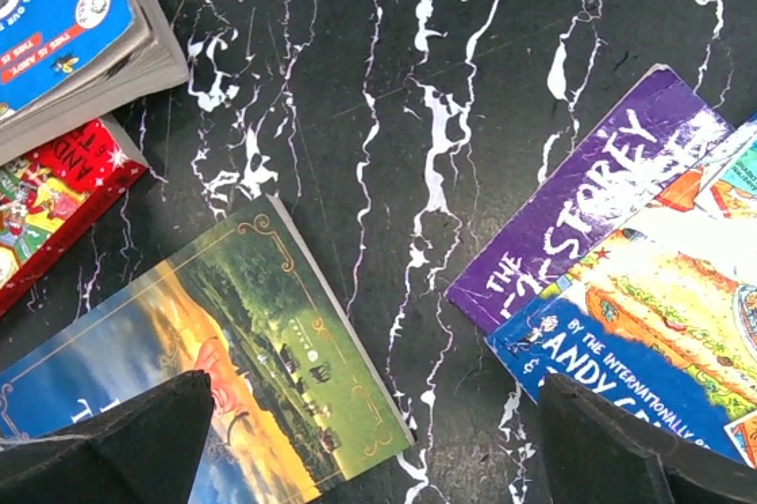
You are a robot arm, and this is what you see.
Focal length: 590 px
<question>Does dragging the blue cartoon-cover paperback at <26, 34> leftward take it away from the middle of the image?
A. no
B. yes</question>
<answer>B</answer>
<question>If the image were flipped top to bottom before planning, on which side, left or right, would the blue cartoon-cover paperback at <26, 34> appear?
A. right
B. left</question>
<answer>B</answer>
